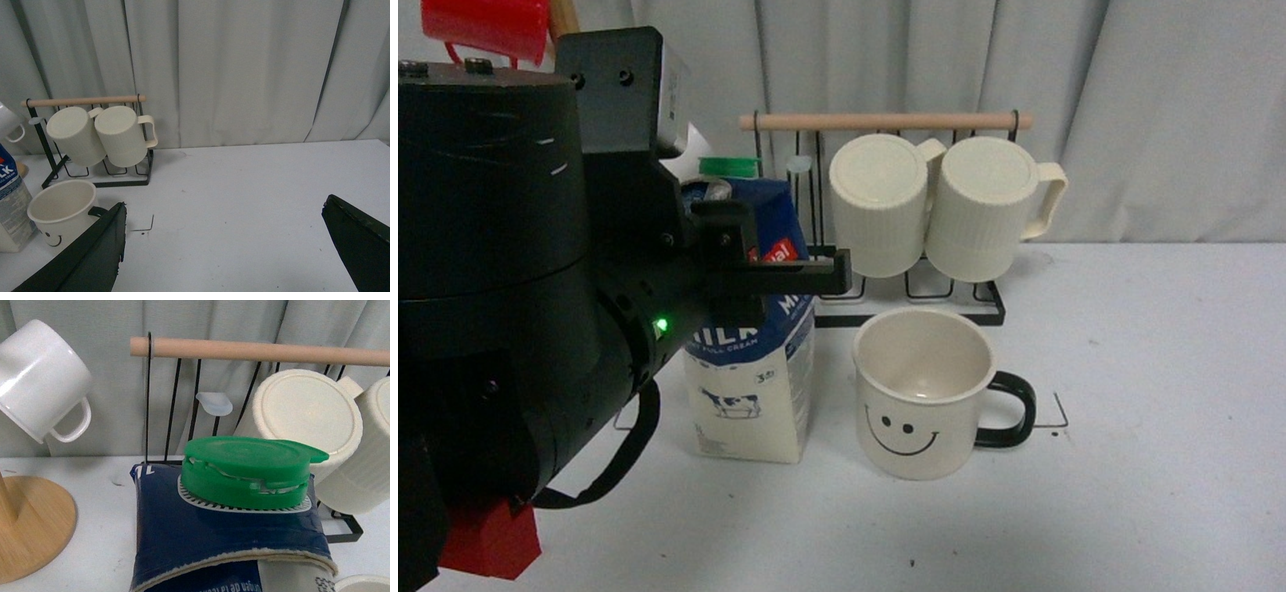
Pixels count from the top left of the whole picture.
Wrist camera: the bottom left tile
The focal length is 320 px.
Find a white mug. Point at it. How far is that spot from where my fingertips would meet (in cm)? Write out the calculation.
Where the fingertips would meet: pixel (209, 548), depth ≈ 10.2 cm
White mug: pixel (34, 380), depth ≈ 21.6 cm
Forward = object depth − fingertip depth = 21.6 − 10.2 = 11.4 cm
Right of the fingertips ≈ -10.9 cm
Down from the fingertips ≈ -9.0 cm
Distance = √(forward² + right² + down²) = √(11.4² + (-10.9)² + (-9.0)²) = 18.2 cm
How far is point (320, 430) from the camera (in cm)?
20.0
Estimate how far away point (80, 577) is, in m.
0.275
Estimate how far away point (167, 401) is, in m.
0.325
